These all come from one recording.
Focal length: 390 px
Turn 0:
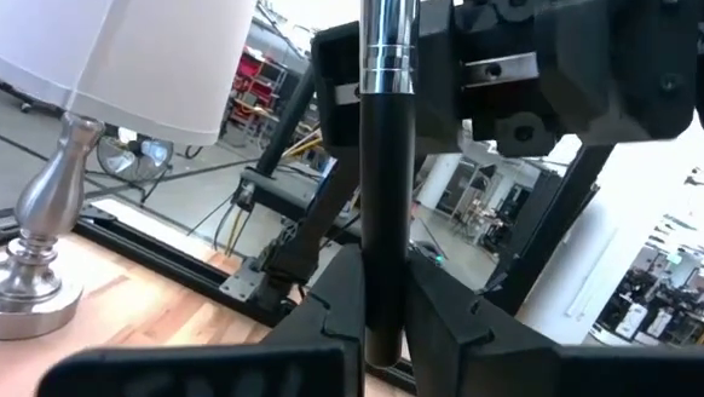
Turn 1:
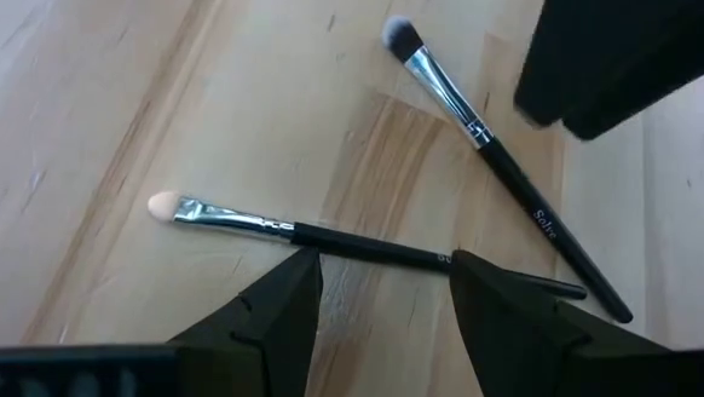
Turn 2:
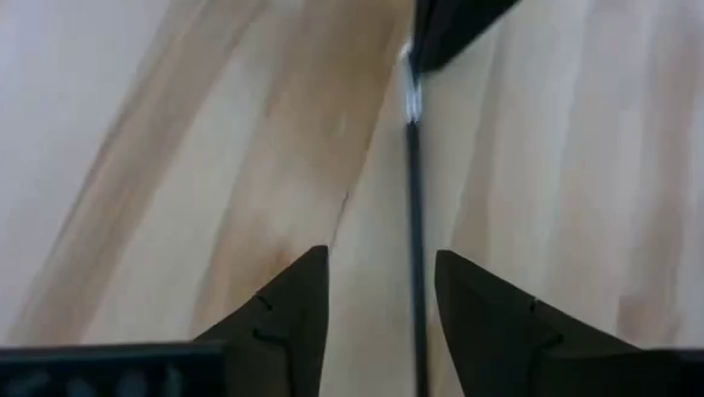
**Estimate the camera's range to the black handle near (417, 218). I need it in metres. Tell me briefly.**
0.153 metres, roughly.

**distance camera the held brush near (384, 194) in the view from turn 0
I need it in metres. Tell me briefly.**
Maybe 0.092 metres.

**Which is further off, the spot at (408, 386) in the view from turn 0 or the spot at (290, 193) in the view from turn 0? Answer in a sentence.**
I think the spot at (290, 193) in the view from turn 0.

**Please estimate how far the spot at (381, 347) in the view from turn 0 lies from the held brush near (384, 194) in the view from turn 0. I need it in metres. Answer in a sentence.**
I get 0.039 metres.

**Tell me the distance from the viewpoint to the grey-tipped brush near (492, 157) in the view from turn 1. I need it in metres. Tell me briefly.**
Looks like 0.128 metres.

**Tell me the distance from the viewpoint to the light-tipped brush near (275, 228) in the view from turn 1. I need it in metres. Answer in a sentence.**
I'd say 0.103 metres.

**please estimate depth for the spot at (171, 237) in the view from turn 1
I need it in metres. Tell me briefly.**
Around 0.095 metres.

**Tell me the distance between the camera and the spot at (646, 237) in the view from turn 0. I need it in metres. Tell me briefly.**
Somewhere near 3.513 metres.

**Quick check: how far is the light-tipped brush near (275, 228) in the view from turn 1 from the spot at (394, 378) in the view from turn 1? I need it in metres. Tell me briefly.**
Roughly 0.051 metres in a straight line.

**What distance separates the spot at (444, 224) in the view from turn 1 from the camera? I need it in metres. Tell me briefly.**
Close to 0.120 metres.

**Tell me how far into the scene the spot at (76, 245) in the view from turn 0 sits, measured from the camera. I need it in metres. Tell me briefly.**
Somewhere near 0.622 metres.

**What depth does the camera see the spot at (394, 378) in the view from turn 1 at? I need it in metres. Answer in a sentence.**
The camera is 0.105 metres from the spot at (394, 378) in the view from turn 1.

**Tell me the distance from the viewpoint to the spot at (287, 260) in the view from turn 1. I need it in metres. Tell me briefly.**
0.095 metres from the camera.

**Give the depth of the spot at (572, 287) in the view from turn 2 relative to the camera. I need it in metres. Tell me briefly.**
Approximately 0.170 metres.

